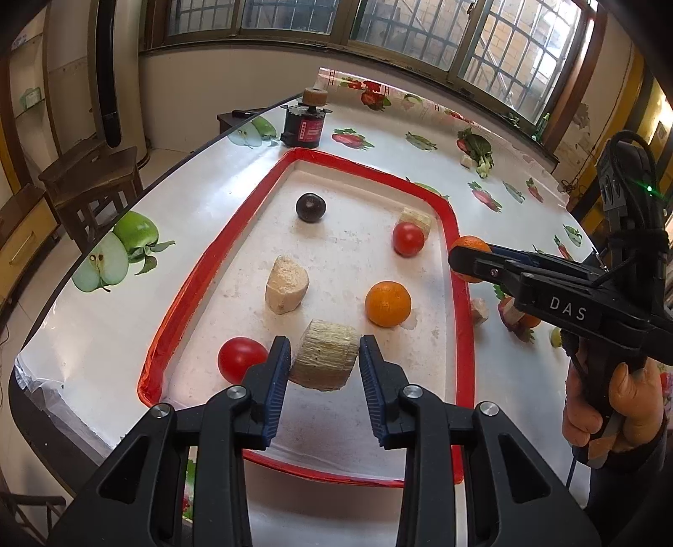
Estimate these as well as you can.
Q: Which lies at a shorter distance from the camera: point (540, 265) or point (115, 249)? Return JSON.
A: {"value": "point (540, 265)"}
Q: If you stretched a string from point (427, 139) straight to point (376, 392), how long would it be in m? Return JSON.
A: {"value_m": 0.614}
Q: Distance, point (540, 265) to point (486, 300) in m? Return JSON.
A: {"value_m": 0.103}
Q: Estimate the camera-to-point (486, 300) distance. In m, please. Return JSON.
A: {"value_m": 0.241}
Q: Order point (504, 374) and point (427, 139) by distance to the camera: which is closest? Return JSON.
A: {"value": "point (504, 374)"}
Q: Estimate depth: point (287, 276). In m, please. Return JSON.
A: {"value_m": 0.169}
